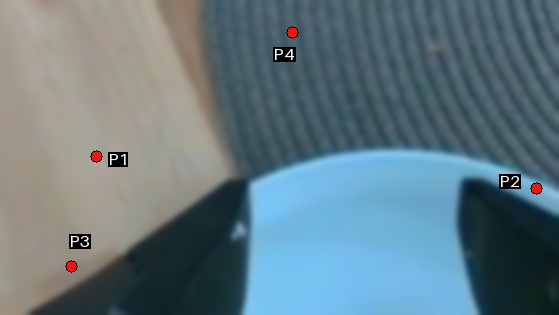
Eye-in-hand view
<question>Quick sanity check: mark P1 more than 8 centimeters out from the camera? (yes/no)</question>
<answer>yes</answer>
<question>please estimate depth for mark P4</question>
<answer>around 18.8 centimeters</answer>
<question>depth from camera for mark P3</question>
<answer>around 19.3 centimeters</answer>
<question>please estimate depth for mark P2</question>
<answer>around 16.9 centimeters</answer>
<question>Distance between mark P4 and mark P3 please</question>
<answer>around 10.4 centimeters</answer>
